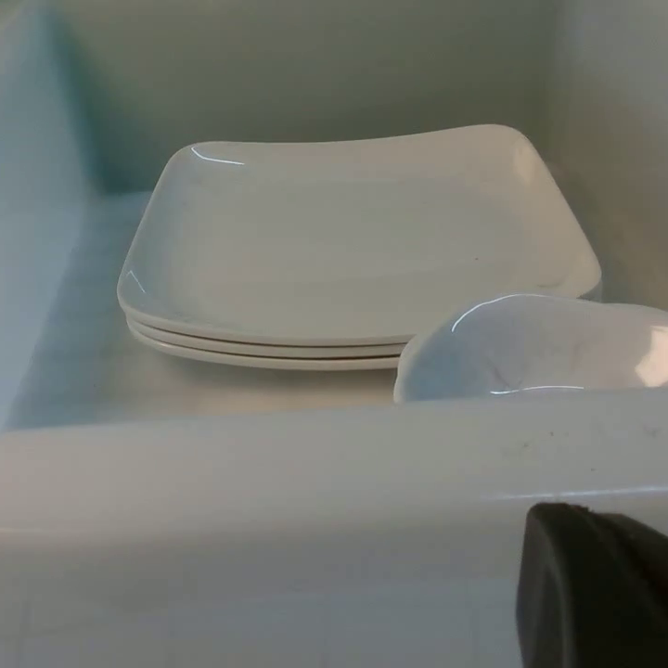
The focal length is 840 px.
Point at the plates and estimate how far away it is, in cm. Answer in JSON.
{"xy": [347, 233], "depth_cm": 48.6}
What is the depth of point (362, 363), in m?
0.374
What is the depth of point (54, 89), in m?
0.550
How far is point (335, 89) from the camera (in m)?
0.584
